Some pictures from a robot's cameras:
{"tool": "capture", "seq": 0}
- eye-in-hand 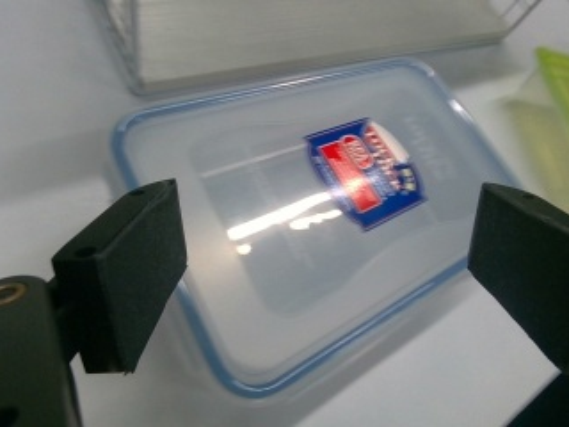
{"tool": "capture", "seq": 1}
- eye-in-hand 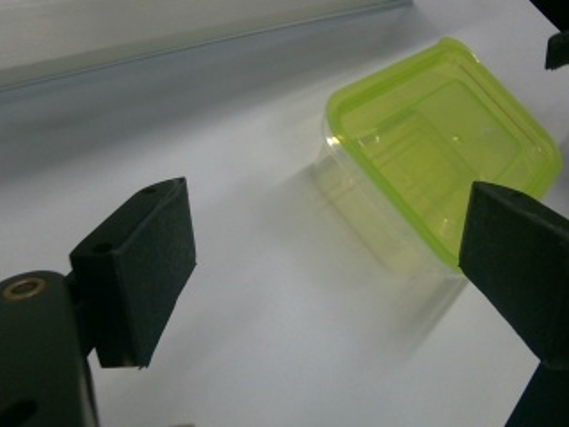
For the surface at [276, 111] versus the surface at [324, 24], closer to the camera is the surface at [276, 111].
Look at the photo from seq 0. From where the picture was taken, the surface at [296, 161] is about 16.8 centimeters away.
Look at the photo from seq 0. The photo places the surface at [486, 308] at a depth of 25.0 centimeters.
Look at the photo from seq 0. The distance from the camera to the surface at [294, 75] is 29.1 centimeters.
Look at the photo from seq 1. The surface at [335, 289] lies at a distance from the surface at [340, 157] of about 6.6 centimeters.
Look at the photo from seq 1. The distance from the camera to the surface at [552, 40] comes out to 26.7 centimeters.
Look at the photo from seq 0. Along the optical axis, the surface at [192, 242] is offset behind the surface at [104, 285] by 7.3 centimeters.
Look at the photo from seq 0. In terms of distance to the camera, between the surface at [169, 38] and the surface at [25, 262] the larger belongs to the surface at [169, 38].
